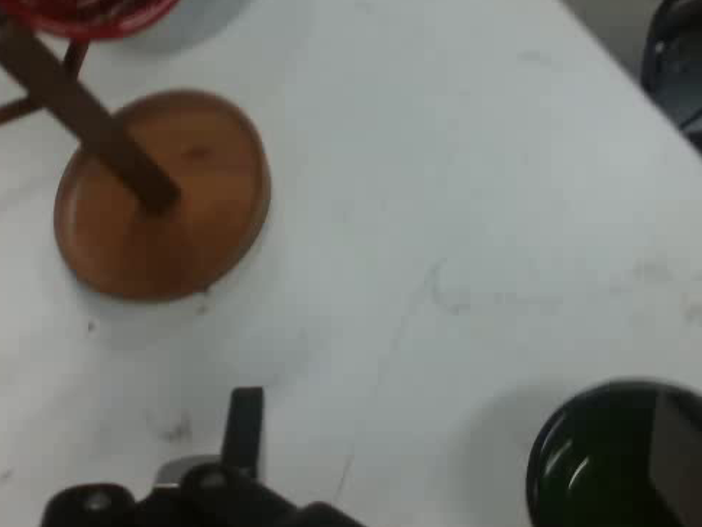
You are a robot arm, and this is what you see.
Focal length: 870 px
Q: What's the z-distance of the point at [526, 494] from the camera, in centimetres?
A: around 41.9 centimetres
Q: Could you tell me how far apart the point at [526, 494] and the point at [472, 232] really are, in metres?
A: around 0.145 metres
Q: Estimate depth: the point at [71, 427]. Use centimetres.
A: around 51.3 centimetres
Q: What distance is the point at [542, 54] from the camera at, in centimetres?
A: around 52.1 centimetres
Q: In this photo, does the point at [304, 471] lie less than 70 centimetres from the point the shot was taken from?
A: yep
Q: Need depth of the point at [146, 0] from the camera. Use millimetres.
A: around 364 millimetres
